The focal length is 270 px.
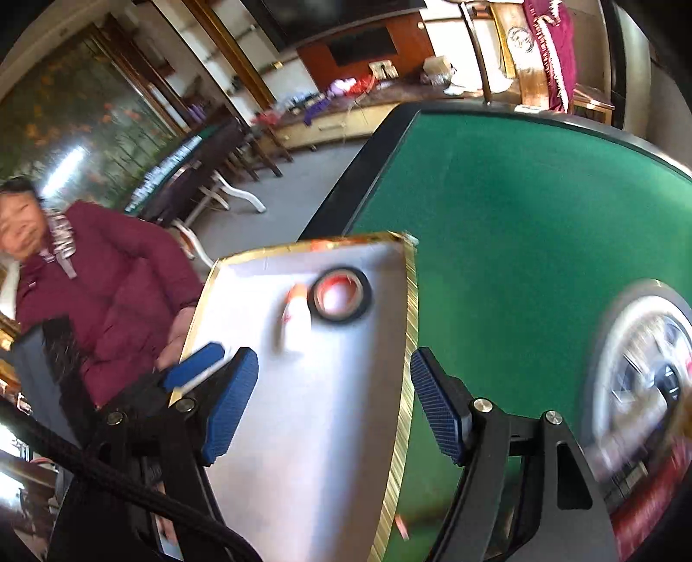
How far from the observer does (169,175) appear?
3.616 feet

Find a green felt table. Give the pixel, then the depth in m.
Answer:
[519, 208], 0.222 m

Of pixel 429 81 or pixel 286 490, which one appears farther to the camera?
pixel 429 81

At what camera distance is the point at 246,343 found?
269 mm

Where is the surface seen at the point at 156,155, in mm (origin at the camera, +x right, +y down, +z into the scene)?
(-1757, -1291, 2007)

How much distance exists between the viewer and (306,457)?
0.615 ft

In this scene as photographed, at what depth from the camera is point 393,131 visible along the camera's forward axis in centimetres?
38.4

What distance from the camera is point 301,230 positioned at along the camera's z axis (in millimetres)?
1504

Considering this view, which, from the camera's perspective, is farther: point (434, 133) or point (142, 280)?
point (142, 280)

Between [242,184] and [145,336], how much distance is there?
6.834 ft

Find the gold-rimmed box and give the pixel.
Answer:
(409, 303)

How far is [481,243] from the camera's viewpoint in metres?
0.226

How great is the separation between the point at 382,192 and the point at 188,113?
289.4 centimetres

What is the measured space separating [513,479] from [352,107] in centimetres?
189.9

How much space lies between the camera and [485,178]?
261 mm

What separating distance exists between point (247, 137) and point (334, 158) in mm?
645

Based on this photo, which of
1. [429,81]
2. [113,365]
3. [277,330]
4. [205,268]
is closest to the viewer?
[277,330]

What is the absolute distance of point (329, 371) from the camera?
220 millimetres

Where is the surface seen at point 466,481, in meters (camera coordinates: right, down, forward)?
(0.032, 0.046, 0.044)
